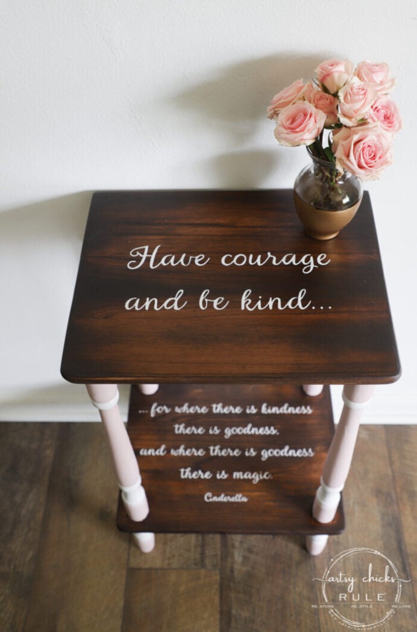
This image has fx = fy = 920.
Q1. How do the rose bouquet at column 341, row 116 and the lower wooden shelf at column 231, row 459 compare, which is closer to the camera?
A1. I'd say the rose bouquet.

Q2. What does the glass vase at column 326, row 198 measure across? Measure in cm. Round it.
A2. That'd be about 10cm.

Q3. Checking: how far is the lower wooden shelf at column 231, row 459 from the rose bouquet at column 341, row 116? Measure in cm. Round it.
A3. 69cm or so.

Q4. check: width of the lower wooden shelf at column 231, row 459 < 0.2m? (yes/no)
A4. no

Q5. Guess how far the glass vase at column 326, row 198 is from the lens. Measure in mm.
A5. Maybe 1336mm.

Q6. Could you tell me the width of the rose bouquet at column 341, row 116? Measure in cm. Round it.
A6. About 17cm.

